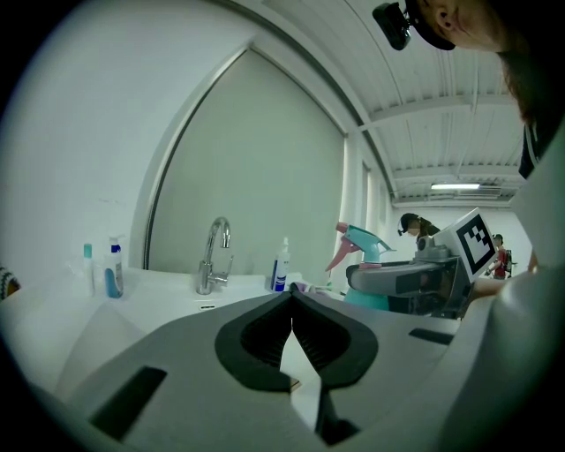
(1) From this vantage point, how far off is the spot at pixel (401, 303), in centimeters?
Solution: 11.8 centimeters
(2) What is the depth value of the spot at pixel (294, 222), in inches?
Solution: 39.1 inches
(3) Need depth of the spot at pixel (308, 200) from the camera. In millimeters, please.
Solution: 1092 millimeters
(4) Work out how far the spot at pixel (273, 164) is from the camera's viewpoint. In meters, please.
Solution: 0.849 meters
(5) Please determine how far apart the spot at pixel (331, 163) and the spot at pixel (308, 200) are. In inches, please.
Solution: 23.9 inches
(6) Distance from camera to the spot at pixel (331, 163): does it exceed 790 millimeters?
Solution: yes
